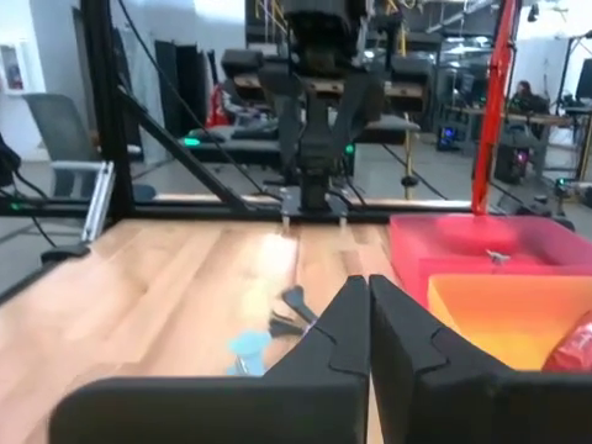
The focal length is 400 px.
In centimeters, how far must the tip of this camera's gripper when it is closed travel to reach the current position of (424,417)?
5.1

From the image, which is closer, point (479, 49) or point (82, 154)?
point (82, 154)

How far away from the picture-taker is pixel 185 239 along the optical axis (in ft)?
2.229

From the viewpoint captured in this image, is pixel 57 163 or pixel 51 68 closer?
pixel 57 163

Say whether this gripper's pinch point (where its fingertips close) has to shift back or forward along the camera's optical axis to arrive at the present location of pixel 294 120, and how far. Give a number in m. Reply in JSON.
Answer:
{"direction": "forward", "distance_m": 0.233}

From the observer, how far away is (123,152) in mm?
740

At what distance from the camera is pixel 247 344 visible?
33.9 cm

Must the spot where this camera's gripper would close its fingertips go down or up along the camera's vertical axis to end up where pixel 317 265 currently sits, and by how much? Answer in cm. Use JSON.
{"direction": "down", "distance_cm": 4.4}

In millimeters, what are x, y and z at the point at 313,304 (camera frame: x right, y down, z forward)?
(22, 98, 479)

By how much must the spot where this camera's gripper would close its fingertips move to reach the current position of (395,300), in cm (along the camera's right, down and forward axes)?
(0.2, -0.2, -2.2)

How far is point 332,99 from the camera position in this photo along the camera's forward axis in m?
0.363

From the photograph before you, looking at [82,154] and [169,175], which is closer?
[82,154]

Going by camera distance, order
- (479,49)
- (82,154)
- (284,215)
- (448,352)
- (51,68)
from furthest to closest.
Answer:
(479,49)
(51,68)
(82,154)
(284,215)
(448,352)

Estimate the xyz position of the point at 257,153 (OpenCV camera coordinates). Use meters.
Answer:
(-0.119, -0.214, 1.265)

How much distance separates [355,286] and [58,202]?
849 millimetres

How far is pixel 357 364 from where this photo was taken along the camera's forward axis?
0.060m

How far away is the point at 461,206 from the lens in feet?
2.662

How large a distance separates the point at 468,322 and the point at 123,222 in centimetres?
61.5

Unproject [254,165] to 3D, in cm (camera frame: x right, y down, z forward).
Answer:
(-12.9, -17.9, 129.2)

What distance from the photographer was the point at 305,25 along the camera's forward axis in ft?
1.052

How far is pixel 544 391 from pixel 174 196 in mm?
882

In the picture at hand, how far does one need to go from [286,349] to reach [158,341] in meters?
0.130

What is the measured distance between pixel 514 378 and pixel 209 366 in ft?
1.224

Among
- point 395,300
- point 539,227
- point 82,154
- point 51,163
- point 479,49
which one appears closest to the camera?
point 395,300

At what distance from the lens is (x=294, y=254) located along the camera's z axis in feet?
2.032

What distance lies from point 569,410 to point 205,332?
0.423 metres

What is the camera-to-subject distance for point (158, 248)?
0.639 meters
